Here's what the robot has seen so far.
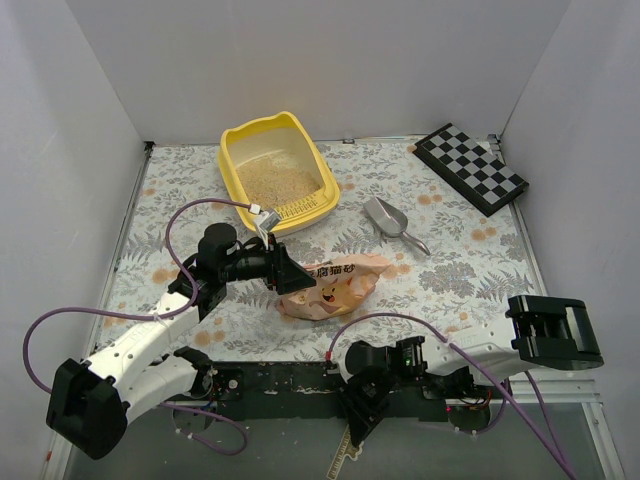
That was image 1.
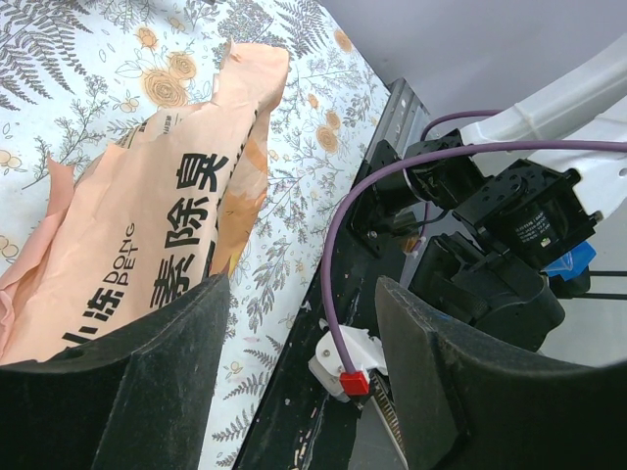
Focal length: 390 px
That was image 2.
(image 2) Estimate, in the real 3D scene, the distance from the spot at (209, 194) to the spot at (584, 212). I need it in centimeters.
around 29.3 cm
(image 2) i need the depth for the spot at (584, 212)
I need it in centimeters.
around 29.9 cm
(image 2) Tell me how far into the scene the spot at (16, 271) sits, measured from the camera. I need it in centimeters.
around 17.2 cm
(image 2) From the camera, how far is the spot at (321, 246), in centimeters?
around 44.7 cm
